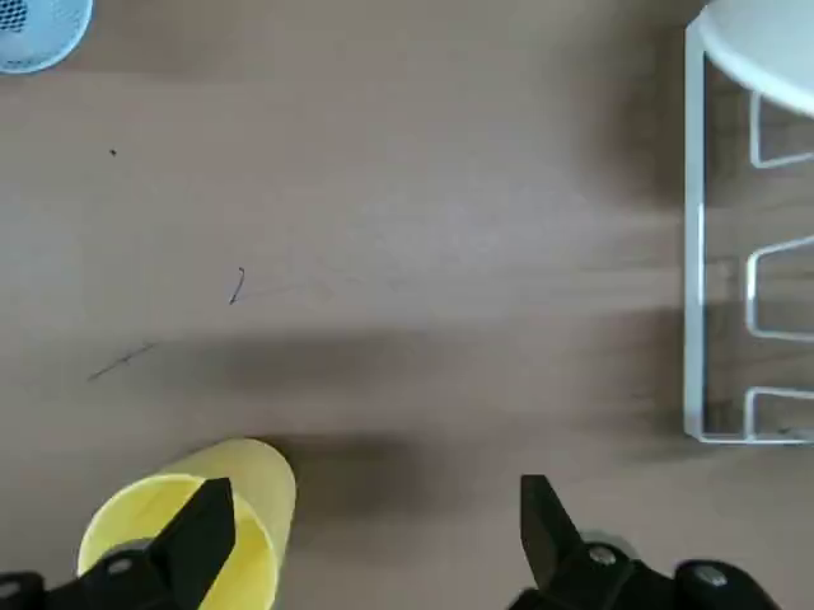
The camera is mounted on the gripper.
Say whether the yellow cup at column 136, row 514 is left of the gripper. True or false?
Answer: true
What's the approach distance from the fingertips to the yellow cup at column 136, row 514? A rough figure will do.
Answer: 0.05 m
